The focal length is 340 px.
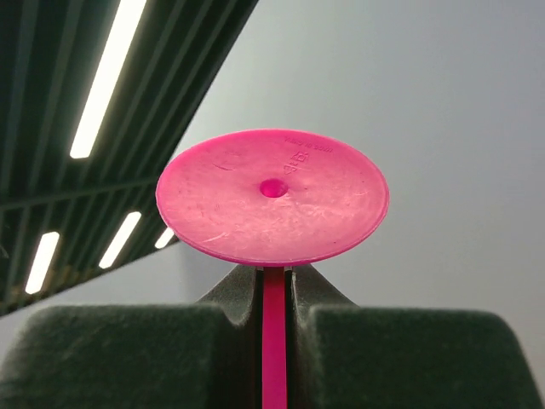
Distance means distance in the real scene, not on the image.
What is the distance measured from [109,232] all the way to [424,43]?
3.272 metres

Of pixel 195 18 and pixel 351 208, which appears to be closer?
pixel 351 208

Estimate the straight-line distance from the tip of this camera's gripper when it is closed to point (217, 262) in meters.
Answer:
0.945

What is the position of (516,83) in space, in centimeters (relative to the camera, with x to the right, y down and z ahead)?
(38.5, -20.2, 53.4)

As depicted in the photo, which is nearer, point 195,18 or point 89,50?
point 89,50

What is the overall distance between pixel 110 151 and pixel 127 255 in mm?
1998

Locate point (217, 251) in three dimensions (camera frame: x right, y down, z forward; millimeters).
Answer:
(-16, 12, 91)

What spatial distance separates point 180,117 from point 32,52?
39.41 inches

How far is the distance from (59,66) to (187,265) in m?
1.187

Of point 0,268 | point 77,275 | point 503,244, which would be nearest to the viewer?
point 503,244

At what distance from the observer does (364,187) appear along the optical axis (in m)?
0.112

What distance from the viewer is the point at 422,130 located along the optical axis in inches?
24.84

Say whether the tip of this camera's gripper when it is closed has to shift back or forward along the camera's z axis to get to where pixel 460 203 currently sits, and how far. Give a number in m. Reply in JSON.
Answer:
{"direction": "forward", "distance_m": 0.476}

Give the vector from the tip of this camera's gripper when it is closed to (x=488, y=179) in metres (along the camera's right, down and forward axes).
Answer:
(0.375, -0.069, 0.440)

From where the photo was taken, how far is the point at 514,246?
0.592 meters

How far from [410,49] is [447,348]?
691 mm

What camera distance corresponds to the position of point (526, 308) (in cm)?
60.5

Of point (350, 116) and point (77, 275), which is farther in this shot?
point (77, 275)

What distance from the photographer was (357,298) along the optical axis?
31.79 inches

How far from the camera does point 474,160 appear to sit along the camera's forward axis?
1.950 feet

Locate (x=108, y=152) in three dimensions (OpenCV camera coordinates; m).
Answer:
(-1.139, -0.382, 2.231)

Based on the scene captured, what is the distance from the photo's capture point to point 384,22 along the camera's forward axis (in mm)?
622

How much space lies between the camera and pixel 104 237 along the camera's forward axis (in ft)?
10.589

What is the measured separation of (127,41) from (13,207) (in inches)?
51.85

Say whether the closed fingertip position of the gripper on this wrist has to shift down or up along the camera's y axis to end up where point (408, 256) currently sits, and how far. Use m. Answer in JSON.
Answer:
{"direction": "down", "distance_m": 0.086}

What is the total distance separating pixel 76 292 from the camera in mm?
830

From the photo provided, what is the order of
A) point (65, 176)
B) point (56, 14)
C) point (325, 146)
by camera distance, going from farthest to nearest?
point (65, 176), point (56, 14), point (325, 146)
